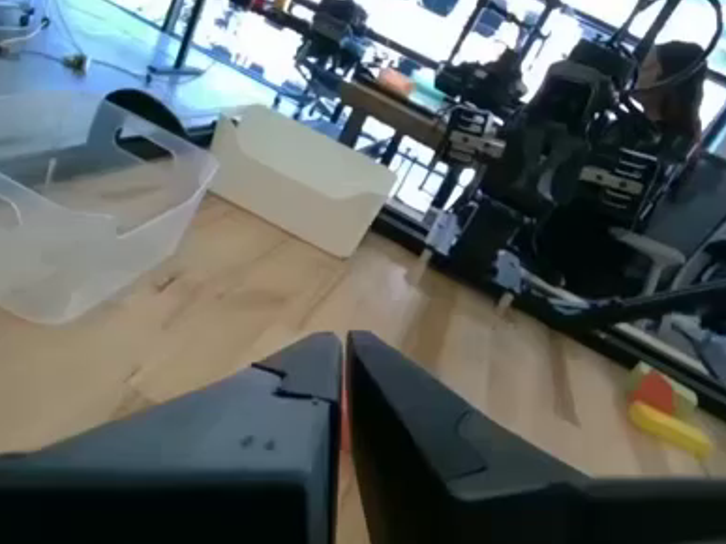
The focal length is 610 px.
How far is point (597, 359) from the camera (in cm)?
69.0
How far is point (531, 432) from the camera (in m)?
0.48
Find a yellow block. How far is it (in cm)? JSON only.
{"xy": [659, 424], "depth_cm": 57.6}
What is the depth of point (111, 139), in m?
0.52
